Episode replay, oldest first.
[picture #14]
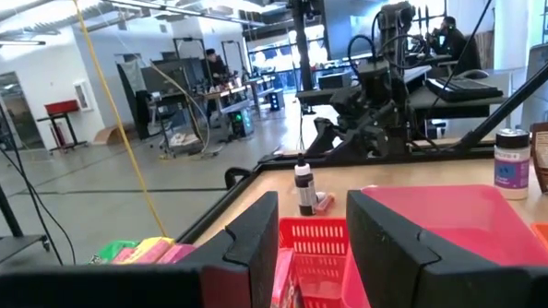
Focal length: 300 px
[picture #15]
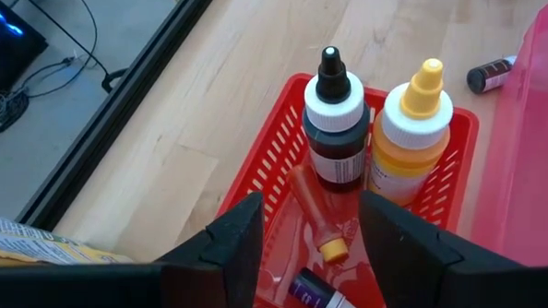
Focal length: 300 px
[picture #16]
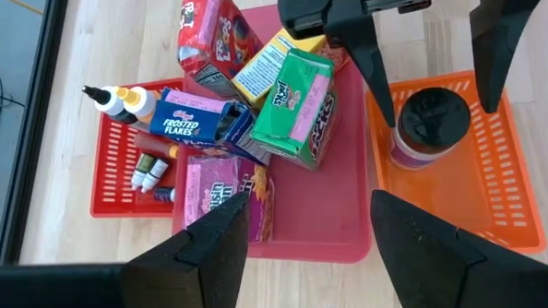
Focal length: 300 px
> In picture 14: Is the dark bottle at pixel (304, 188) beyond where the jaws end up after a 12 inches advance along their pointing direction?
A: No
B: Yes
B
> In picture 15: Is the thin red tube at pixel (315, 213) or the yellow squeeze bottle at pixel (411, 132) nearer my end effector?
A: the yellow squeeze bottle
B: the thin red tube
A
